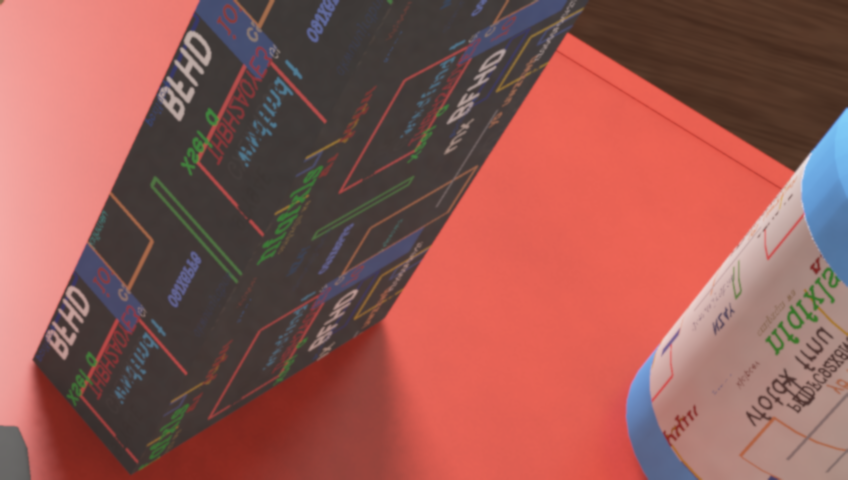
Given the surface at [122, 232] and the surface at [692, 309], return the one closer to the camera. The surface at [122, 232]
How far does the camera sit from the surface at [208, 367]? 0.582 meters
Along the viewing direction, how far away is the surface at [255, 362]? 0.608 meters
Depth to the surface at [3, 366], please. 0.613 meters
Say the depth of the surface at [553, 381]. 0.676 meters
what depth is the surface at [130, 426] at 0.598 meters
